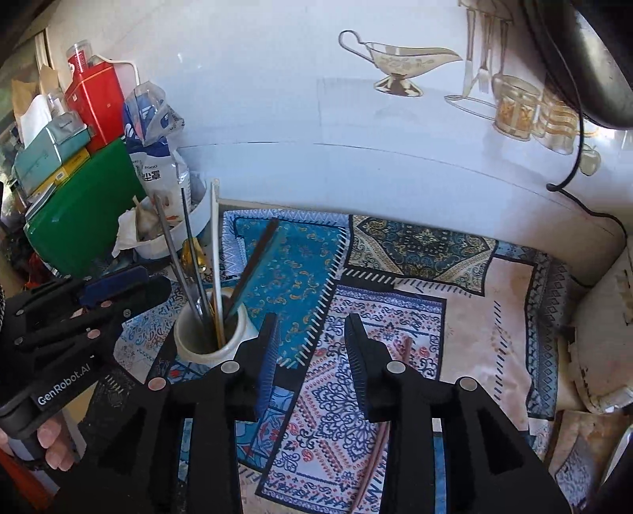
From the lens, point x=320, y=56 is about 8.2in away.
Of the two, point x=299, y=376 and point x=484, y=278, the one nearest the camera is point x=299, y=376.
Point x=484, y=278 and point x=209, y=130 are 20.6in apart.
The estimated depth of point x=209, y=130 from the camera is 13.5in.
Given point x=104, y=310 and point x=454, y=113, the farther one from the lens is point x=454, y=113.
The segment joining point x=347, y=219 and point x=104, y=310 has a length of 13.2in.
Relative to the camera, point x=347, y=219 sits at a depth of 14.5in.
